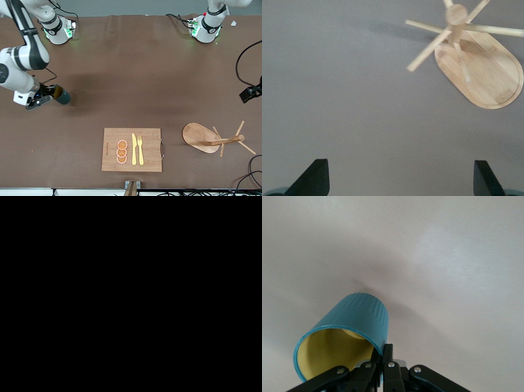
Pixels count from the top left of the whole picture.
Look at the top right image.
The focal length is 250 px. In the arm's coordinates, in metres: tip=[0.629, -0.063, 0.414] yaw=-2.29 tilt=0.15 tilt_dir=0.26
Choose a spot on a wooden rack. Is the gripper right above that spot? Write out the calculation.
Wooden rack: pixel (478, 59)
Where the gripper would land: (434, 106)
Offset right in the picture ≈ 0.101 m
Offset up in the picture ≈ 0.105 m
Picture right, in the arm's axes = (cos(yaw), sin(yaw)) = (cos(-2.29), sin(-2.29)) = (-0.659, -0.752)
Picture up, in the arm's axes = (-sin(yaw), cos(yaw)) = (0.752, -0.659)
Move = offset right × picture right + offset up × picture up = 0.101 × (-0.659, -0.752) + 0.105 × (0.752, -0.659) = (0.012, -0.145) m
Target = tip + move = (0.629, -0.063) + (0.012, -0.145) = (0.641, -0.208) m
Length of the move = √(0.012² + (-0.145)²) = 0.145 m
Lined up (within 0.02 m)? 0.145 ≥ 0.02, so no
